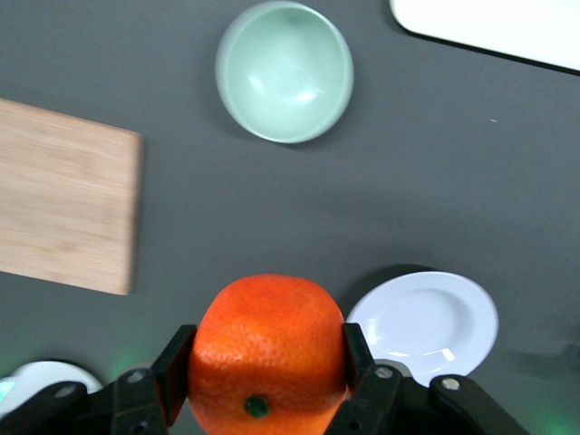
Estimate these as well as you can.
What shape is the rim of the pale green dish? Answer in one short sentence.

Its rim is round.

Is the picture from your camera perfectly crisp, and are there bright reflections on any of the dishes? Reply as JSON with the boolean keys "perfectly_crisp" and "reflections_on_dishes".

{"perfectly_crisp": false, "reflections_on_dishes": true}

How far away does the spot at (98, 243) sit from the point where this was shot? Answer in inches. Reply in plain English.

From where the picture was taken, the spot at (98, 243) is about 18.9 inches away.

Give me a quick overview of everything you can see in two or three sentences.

I'm looking down at a dark grey surface, with an orange between my black gripper fingers at the bottom. A pale green bowl is near the top, a white dish is to the lower right and a light wooden board is on the left. Parts of two other white objects show at the upper right and lower left edges.

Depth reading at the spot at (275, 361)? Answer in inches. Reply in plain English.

The camera is separated from the spot at (275, 361) by 4.9 inches.

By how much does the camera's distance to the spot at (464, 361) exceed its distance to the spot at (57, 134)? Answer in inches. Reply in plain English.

From the viewpoint, the spot at (464, 361) is farther than the spot at (57, 134) by approximately 4.7 inches.

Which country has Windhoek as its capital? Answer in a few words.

Namibia

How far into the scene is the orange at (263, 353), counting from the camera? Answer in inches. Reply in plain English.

The z-distance from the camera to the orange at (263, 353) is 4.9 inches.

